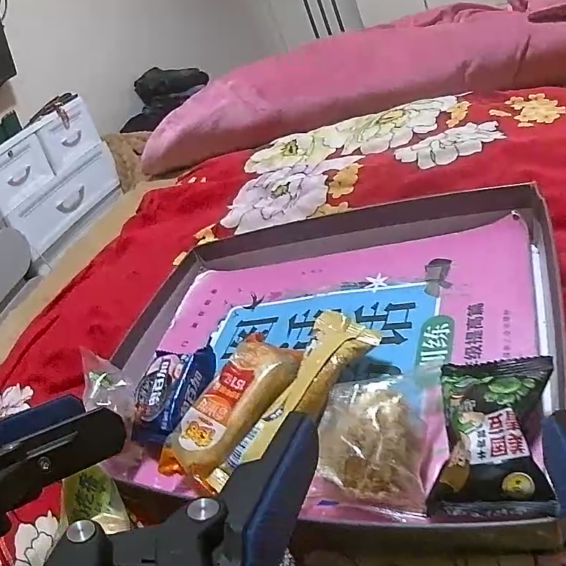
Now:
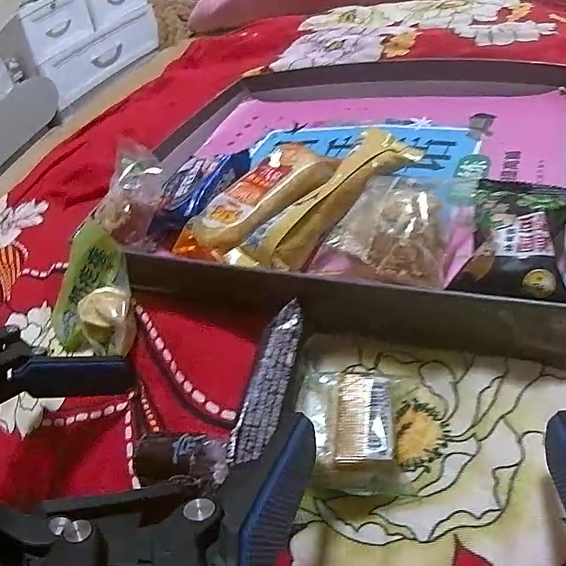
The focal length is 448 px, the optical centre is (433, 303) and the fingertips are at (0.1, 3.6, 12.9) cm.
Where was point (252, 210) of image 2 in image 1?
[224, 429]
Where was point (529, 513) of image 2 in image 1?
out of view
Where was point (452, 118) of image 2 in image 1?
[407, 270]
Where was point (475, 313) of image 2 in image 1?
[458, 535]
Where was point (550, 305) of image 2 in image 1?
[532, 521]
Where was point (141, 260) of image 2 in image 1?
[130, 487]
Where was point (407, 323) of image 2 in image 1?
[396, 539]
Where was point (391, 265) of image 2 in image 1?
[368, 488]
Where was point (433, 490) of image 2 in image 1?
out of view
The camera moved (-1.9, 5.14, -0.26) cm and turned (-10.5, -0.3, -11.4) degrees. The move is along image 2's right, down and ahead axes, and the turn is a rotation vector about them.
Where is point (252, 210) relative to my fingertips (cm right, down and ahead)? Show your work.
In image 1: (224, 429)
Lens distortion: too large to triangulate
Depth ≈ 21.1 cm
Right of the camera ≈ -9.2 cm
Down from the camera ≈ -4.7 cm
Offset = (right, down, depth) - fingertips = (-9.2, -4.7, 21.1) - (0.1, 3.6, 12.9) = (-9.3, -8.3, 8.2) cm
Between the fingers? no
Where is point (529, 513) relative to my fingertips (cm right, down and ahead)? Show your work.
In image 1: out of view, so can't triangulate
Depth ≈ 12.4 cm
Right of the camera ≈ 2.9 cm
Down from the camera ≈ 6.4 cm
Offset = (right, down, depth) - fingertips = (2.9, 6.4, 12.4) - (0.1, 3.6, 12.9) = (2.8, 2.8, -0.5) cm
Between the fingers? no
